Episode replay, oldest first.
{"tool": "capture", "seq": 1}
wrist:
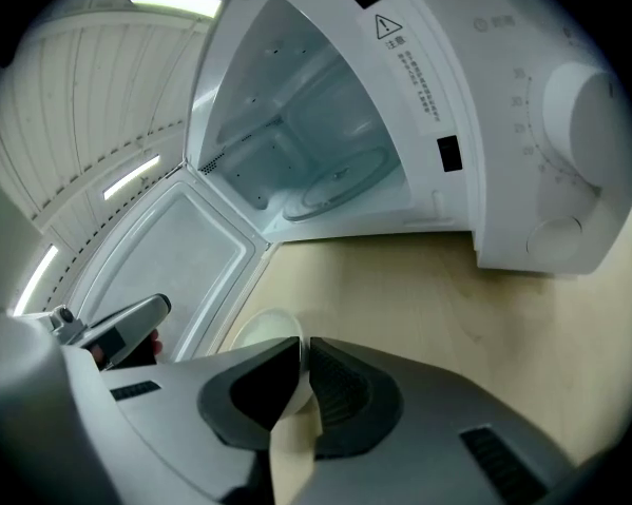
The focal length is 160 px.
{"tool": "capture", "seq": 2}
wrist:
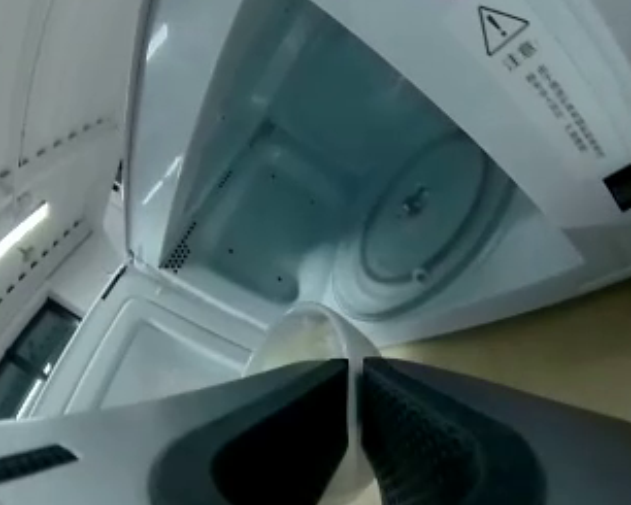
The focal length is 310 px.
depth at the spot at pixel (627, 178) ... 8 cm.
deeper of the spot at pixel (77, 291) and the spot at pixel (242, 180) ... The spot at pixel (77, 291).
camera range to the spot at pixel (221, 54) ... 9 cm.
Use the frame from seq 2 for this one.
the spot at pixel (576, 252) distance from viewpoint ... 12 cm.
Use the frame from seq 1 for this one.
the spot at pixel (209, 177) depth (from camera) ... 24 cm.
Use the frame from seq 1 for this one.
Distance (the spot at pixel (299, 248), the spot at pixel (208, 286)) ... 18 cm.
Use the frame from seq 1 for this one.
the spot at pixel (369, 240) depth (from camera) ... 20 cm.
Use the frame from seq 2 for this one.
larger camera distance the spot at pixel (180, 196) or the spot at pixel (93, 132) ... The spot at pixel (93, 132).
